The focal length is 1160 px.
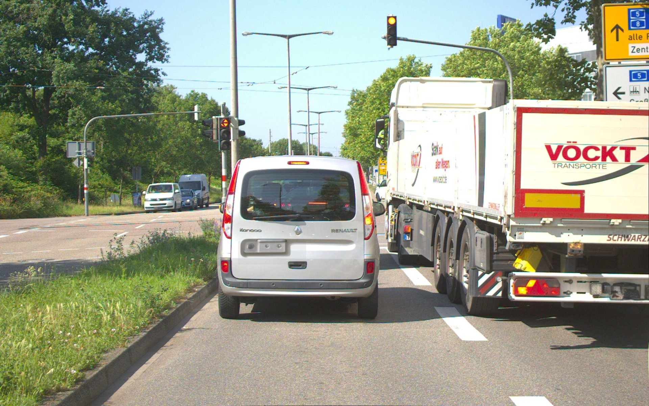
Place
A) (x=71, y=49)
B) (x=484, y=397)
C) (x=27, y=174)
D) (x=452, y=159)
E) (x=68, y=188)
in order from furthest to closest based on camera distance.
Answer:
(x=71, y=49) → (x=68, y=188) → (x=27, y=174) → (x=452, y=159) → (x=484, y=397)

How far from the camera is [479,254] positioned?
12880 mm

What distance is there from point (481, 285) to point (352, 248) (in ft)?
5.19

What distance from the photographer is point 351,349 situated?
10518 millimetres

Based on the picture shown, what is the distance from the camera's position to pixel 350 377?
29.5 ft

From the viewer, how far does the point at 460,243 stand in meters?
14.8

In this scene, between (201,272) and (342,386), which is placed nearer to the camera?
(342,386)

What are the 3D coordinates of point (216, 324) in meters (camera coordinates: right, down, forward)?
(-1.11, 1.31, 12.19)

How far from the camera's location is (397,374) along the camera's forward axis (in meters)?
9.18

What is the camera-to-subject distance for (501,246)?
11.9 metres

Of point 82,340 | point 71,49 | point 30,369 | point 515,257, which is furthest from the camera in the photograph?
point 71,49

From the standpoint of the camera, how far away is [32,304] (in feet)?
35.9

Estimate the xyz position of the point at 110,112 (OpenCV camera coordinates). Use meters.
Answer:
(-13.83, -5.60, 75.47)

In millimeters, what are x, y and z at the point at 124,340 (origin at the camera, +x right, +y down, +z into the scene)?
(-1646, 1173, 9662)

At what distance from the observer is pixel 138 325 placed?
34.7ft

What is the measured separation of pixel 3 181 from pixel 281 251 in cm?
4877

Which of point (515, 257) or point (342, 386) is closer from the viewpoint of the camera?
point (342, 386)

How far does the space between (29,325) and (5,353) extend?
5.32 ft

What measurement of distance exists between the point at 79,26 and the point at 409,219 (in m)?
58.4

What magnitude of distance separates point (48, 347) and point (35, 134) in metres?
73.0

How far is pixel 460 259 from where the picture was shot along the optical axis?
14.7 metres

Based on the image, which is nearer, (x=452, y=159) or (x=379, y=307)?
(x=379, y=307)

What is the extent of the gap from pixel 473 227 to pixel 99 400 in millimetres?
6696
